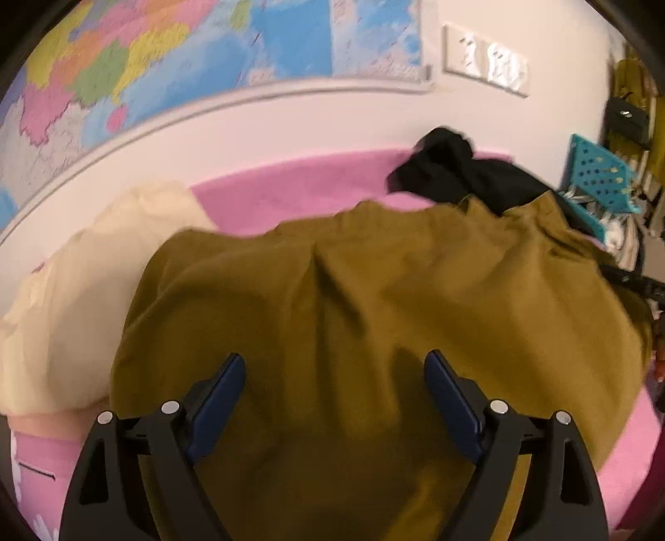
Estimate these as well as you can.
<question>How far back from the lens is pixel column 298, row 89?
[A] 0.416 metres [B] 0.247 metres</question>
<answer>B</answer>
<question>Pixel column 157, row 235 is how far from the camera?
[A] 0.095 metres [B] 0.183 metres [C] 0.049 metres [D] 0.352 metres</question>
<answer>B</answer>
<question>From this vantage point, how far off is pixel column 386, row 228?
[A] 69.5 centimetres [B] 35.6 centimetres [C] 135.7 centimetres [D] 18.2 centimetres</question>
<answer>D</answer>
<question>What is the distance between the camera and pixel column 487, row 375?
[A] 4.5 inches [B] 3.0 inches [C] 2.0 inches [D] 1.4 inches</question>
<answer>A</answer>
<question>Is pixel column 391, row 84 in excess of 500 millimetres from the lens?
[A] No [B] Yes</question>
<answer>A</answer>
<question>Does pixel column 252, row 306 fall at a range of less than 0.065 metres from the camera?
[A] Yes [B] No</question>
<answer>B</answer>
